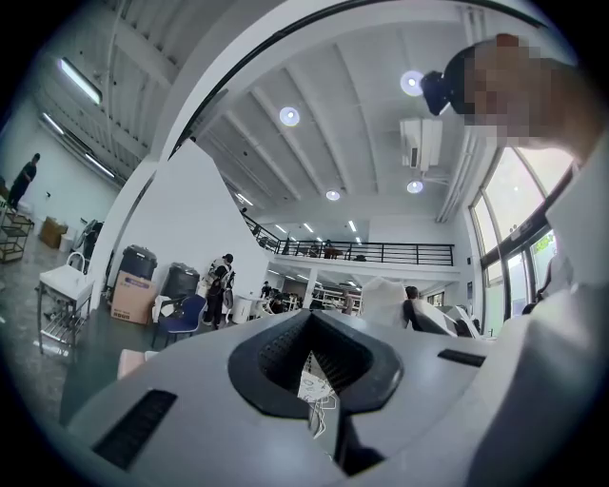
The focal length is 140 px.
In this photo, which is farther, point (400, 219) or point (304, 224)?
point (304, 224)

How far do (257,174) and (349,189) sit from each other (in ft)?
13.807

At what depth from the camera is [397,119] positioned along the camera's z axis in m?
2.738

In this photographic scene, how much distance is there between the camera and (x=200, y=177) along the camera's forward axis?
2.545 m

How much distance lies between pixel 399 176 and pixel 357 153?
1.709 meters

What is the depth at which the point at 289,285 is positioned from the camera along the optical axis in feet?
27.234

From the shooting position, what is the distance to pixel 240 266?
3597 mm

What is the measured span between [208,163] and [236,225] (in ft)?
5.470

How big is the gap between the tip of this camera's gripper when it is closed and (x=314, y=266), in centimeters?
550.8

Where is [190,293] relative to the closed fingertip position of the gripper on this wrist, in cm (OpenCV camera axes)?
(-194.0, 81.0, 182.8)

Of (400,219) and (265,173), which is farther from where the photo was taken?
(265,173)

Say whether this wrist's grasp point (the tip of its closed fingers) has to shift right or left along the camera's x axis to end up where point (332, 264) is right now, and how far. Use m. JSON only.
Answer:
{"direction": "right", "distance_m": 0.929}

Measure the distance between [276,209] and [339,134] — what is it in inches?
203.90

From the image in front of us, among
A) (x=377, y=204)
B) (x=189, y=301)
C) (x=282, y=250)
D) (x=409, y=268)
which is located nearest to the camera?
(x=189, y=301)

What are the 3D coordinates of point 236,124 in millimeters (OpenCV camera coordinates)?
(-2407, -4026, 3810)

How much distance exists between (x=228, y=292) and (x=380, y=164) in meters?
5.718

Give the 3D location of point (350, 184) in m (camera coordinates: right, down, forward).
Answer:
(1.804, -2.392, 5.588)

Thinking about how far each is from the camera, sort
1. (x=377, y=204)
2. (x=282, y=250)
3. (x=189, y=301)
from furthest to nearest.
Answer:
(x=282, y=250), (x=377, y=204), (x=189, y=301)

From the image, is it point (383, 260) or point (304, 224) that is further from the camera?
point (304, 224)

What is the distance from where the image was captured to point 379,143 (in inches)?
141.30

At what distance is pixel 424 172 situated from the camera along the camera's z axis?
3203 millimetres

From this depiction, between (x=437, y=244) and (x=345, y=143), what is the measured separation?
454.3 cm

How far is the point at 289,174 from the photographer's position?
19.484ft

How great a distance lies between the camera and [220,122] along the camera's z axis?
12.338ft

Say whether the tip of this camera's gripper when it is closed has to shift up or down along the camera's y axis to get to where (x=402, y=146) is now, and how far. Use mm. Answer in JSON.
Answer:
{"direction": "up", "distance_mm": 2449}

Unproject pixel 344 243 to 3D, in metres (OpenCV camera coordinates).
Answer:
(1.519, 0.053, 5.653)

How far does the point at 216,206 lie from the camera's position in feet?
9.703
